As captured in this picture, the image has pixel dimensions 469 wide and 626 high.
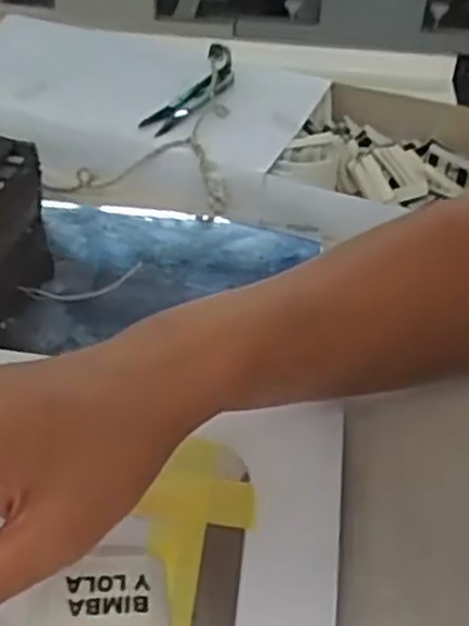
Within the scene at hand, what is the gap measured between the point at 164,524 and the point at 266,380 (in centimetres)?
7.8

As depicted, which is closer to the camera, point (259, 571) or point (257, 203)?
point (259, 571)

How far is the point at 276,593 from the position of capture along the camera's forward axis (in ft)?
1.084

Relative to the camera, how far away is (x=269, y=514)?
35.7cm

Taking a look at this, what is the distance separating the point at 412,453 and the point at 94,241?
0.234 meters

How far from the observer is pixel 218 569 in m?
0.331

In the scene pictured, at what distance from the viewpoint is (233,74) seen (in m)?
0.620

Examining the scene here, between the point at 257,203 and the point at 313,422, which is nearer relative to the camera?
the point at 313,422

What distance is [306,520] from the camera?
360mm

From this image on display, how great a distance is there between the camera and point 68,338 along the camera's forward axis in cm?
43.1

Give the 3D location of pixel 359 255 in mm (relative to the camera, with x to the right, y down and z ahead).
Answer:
(57, -26, 364)

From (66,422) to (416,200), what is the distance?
1.271 feet

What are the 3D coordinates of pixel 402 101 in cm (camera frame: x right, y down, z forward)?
(12.9, -16.3, 62.2)

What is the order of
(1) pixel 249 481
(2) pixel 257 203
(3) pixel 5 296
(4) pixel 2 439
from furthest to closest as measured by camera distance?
(2) pixel 257 203, (3) pixel 5 296, (1) pixel 249 481, (4) pixel 2 439

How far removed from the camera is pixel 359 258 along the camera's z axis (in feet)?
1.185

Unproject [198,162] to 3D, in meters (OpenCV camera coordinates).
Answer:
(-0.024, -0.101, 0.537)

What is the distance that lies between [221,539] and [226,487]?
2.5 cm

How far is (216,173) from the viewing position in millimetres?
534

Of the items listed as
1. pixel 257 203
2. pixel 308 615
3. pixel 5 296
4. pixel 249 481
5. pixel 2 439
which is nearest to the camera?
pixel 2 439

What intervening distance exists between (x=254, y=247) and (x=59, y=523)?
0.290 metres

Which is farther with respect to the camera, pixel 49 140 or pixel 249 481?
pixel 49 140

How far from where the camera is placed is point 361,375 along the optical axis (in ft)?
1.216
